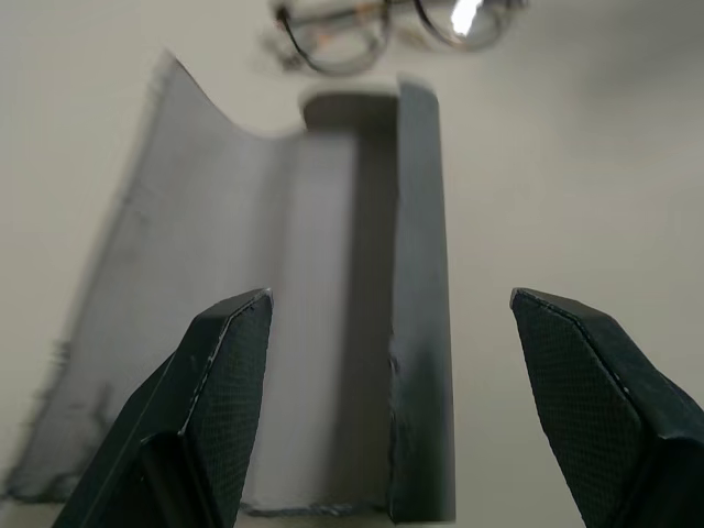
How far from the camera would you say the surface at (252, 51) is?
9.0 in.
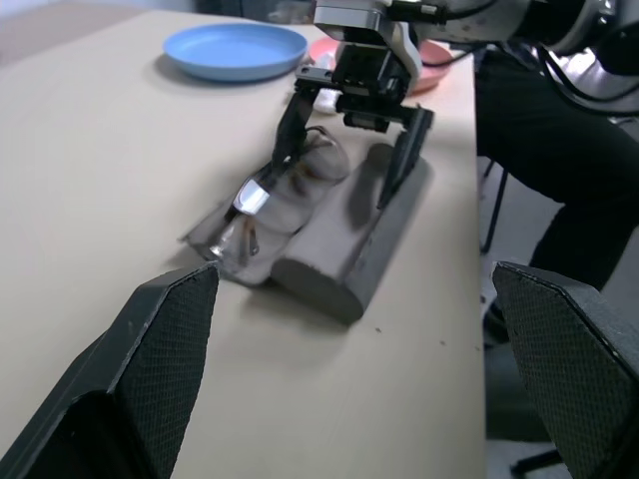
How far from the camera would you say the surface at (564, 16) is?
11.6 in.
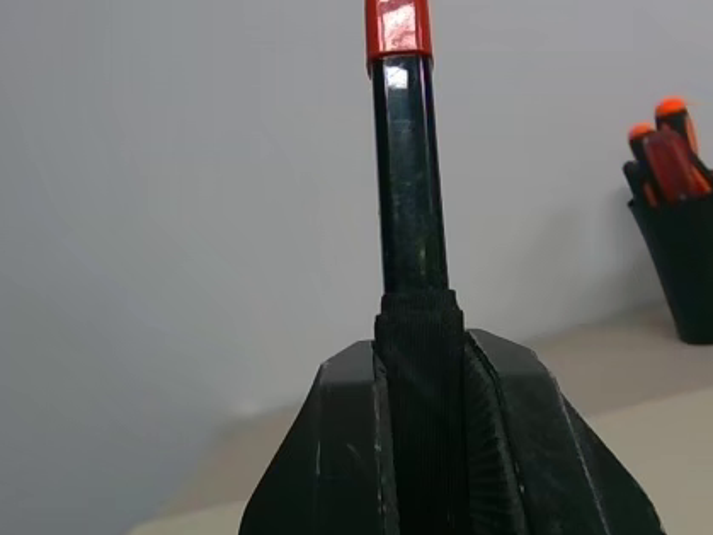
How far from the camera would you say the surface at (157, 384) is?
30.5 in.
